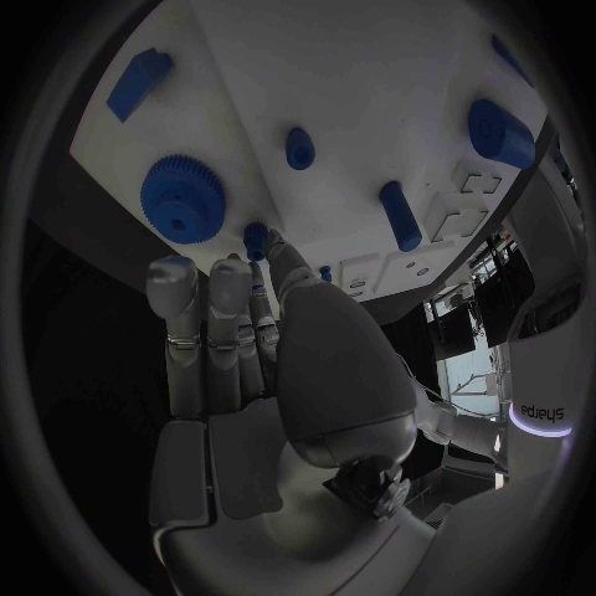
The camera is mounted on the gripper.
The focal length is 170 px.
Before I go further, how long is the thick blue cylinder at x=404, y=226 (meters)? Round it. Answer in JSON.
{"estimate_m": 0.04}
Between the thick blue cylinder at x=404, y=226 and the blue knob at x=183, y=199, how far is it (meters)? Round it. Answer in JSON.
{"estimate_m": 0.13}
